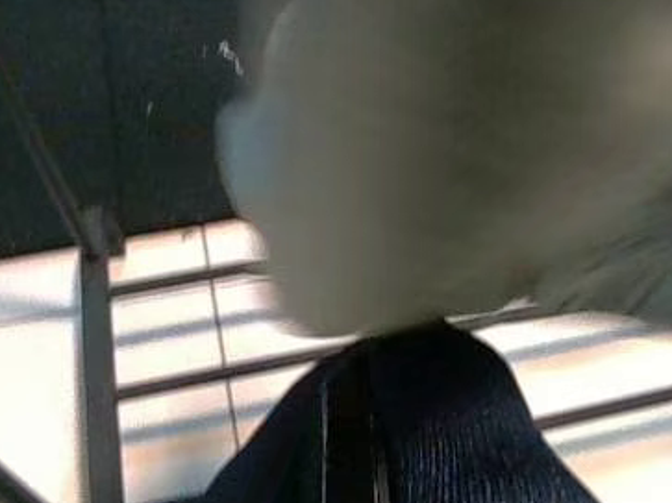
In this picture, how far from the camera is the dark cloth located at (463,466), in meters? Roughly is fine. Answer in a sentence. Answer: Along the camera's viewing axis, the dark cloth located at (463,466) is 0.08 metres out.
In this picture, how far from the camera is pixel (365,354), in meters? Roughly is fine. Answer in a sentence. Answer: Along the camera's viewing axis, pixel (365,354) is 0.10 metres out.
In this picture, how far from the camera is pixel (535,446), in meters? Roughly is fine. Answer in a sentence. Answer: Along the camera's viewing axis, pixel (535,446) is 0.08 metres out.
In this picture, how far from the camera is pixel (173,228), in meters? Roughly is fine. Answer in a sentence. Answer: Along the camera's viewing axis, pixel (173,228) is 0.92 metres out.
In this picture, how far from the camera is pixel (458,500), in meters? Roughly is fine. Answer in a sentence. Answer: Along the camera's viewing axis, pixel (458,500) is 0.07 metres out.
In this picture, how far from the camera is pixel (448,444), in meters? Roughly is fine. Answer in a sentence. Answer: Along the camera's viewing axis, pixel (448,444) is 0.08 metres out.
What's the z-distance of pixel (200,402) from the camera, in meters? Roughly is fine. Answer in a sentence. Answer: Pixel (200,402) lies at roughly 0.81 metres from the camera.
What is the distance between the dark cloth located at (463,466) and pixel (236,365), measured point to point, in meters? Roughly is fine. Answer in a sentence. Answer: distance from the dark cloth located at (463,466) to pixel (236,365) is roughly 0.66 metres
